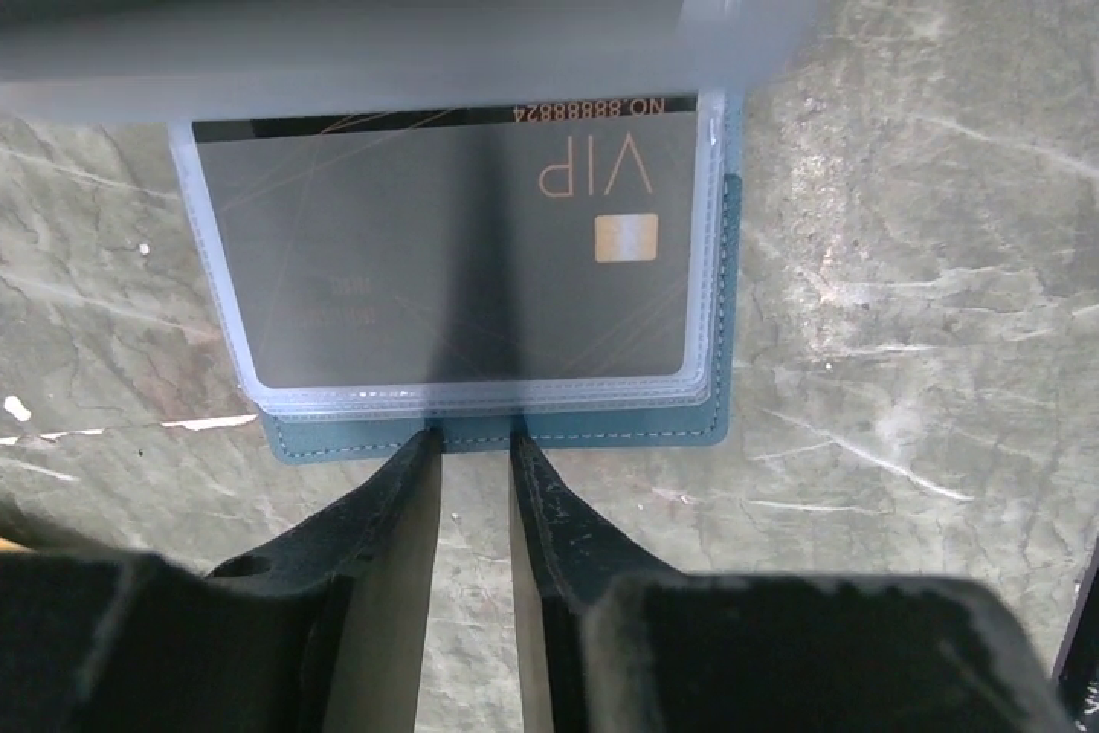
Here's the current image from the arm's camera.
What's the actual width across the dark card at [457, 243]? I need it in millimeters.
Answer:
51mm or so.
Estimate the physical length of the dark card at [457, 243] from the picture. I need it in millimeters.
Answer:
85mm, roughly.
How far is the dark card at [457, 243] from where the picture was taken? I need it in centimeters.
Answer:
About 11.9cm from the camera.
